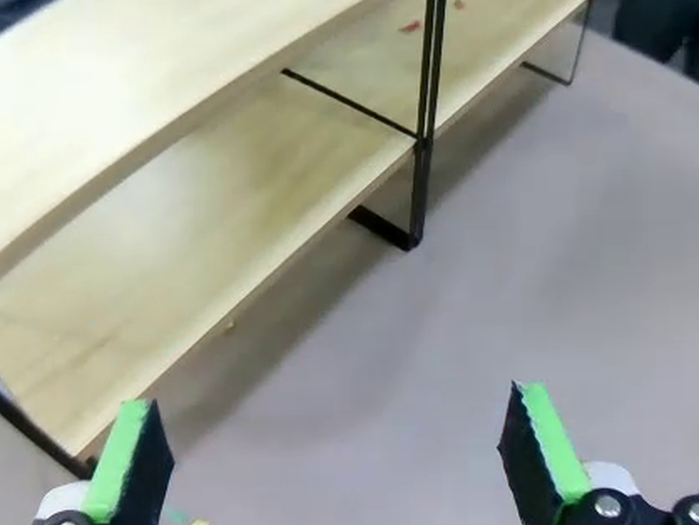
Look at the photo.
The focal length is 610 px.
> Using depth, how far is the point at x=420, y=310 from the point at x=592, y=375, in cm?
19.2 centimetres
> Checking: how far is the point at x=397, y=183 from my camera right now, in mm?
735 millimetres
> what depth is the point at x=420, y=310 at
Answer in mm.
626 millimetres
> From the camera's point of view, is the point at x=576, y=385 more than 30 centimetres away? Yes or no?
yes
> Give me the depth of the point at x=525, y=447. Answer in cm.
12.3 centimetres
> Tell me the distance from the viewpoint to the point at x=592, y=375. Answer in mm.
574 millimetres
